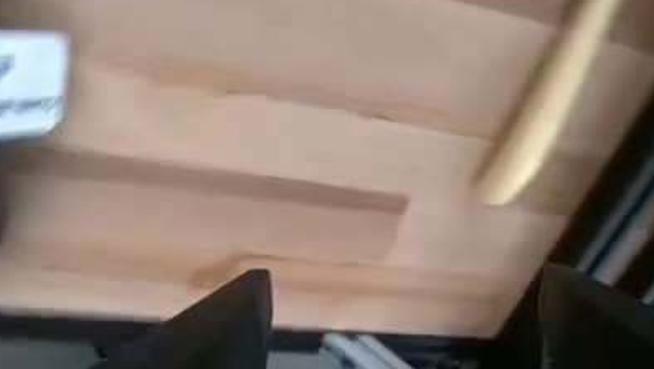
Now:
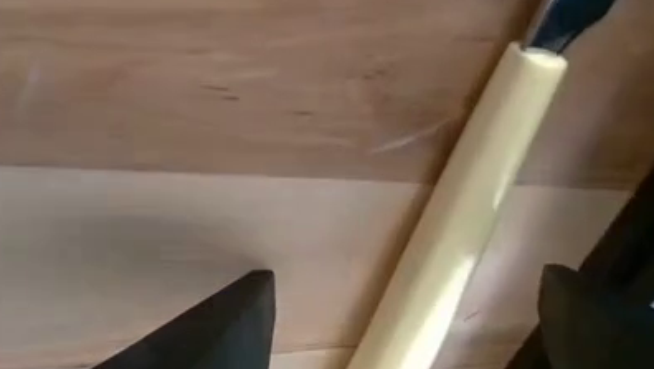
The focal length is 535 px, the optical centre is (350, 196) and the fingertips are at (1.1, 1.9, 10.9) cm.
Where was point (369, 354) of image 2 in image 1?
[513, 137]
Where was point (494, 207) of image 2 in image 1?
[595, 50]
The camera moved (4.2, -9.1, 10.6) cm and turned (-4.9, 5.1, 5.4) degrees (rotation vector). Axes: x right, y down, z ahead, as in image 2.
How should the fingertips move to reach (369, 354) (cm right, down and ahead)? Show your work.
In image 1: (513, 137)
Lens distortion: small
Corrected for the turn = (513, 137) rotated by (4.9, -5.1, -5.4) degrees = (456, 79)
Disparity in y = 79 - 354 = -275 px
Pixels from centre = 79 - 196 = -117 px
Depth = (focal length * move down - pixels from centre * move ahead) / disparity = (535 * (-9.1) - (-117) * 10.6) / (-275) = (-4868.5 - (-1240.2)) / (-275) = -3628.3 / (-275) = 13.2 cm
Right of the camera = (x - centre x) * depth / focal length = (369 - 350) * 13.2 / 535 = 0.5 cm
Down from the camera = (y - centre y) * depth / focal length = (354 - 196) * 13.2 / 535 = 3.9 cm
Offset = (right, down, depth) - fingertips = (0.5, 3.9, 13.2) - (1.1, 1.9, 10.9) = (-0.6, 2.0, 2.3) cm
Would closing now pinch that exact spot? no
